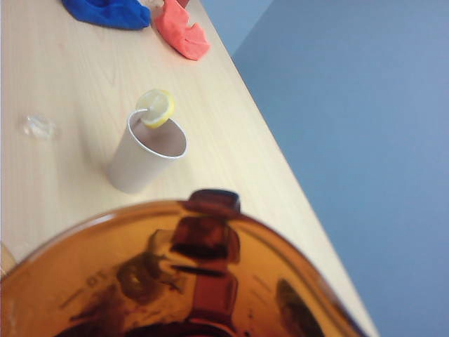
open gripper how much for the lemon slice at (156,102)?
4.1 cm

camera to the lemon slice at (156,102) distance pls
38.4 cm

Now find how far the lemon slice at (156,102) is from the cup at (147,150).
7.3 cm

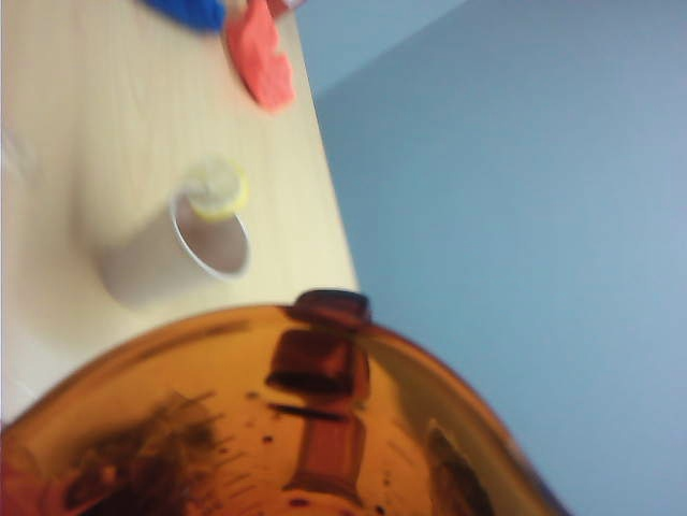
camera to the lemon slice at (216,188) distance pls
36.9 cm

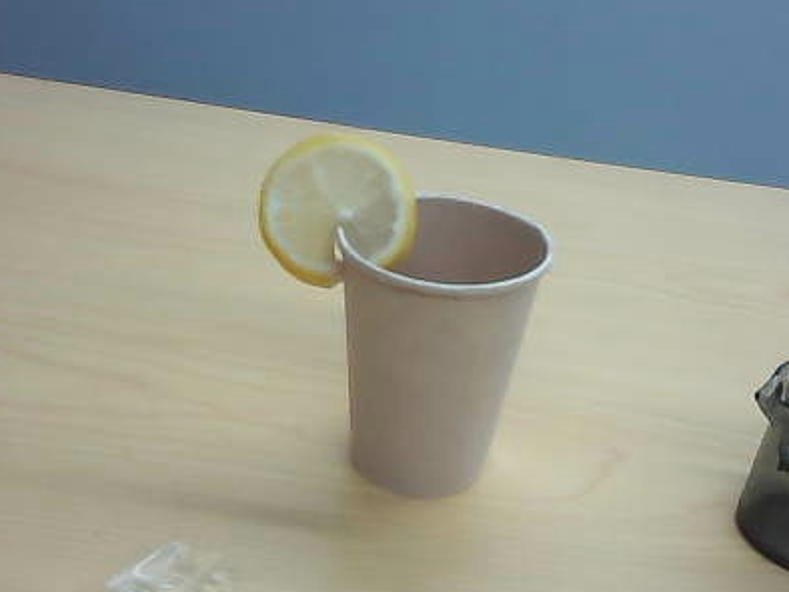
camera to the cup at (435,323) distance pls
28.5 cm

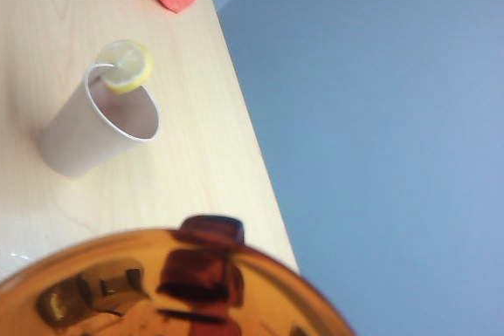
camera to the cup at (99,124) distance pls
31.1 cm

